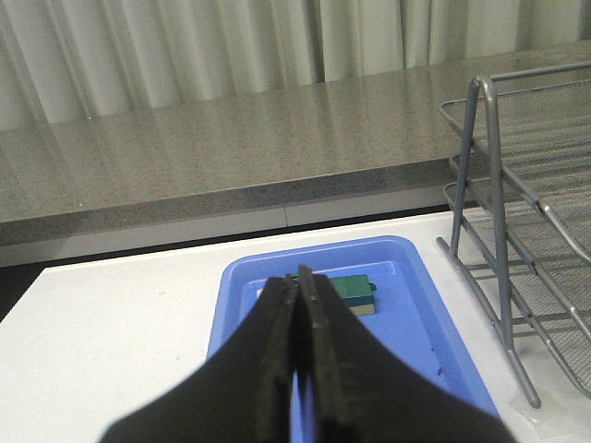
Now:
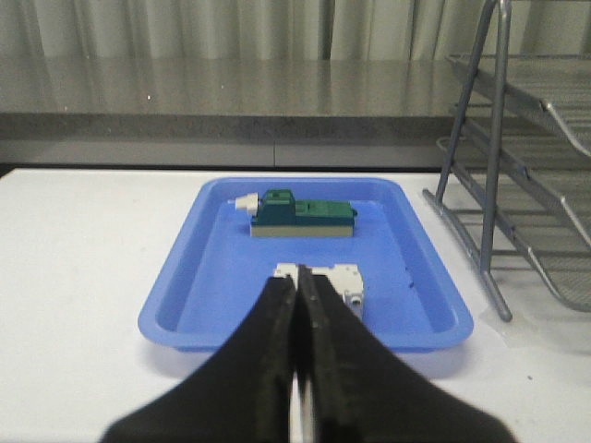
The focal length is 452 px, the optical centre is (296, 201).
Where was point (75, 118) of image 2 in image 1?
[91, 214]
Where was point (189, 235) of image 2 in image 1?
[218, 343]
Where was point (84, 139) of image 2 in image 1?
[102, 231]
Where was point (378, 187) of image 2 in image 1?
[393, 247]
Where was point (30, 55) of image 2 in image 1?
[35, 124]
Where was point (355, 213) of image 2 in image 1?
[373, 288]
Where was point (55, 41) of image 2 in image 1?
[56, 107]
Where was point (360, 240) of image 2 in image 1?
[383, 315]
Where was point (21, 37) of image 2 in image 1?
[23, 107]
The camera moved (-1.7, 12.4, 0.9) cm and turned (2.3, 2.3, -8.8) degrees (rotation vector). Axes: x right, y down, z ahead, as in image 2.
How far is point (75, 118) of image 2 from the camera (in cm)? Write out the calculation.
Match in image 1: (91, 214)
Lens distortion: small
Without the rotation = (91, 214) rotated by (-2.3, -2.3, 8.8) degrees = (68, 199)
Parallax in y = 199 − 118 = 81 px
Pixels from centre = 199 − 201 = -2 px
Depth = (focal length × move down − pixels from centre × move ahead) ÷ parallax = (452 × 12.4 − (-2) × 0.9) ÷ 81 = (5604.8 − (-1.8)) ÷ 81 = 5606.6 ÷ 81 = 69.2 cm
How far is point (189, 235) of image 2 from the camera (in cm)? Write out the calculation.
Match in image 1: (218, 343)
Lens distortion: small
Without the rotation = (218, 343) rotated by (-2.3, -2.3, 8.8) degrees = (175, 349)
Parallax in y = 349 − 235 = 114 px
Pixels from centre = 349 − 201 = 148 px
Depth = (focal length × move down − pixels from centre × move ahead) ÷ parallax = (452 × 12.4 − 148 × 0.9) ÷ 114 = (5604.8 − 133.2) ÷ 114 = 5471.6 ÷ 114 = 48.0 cm
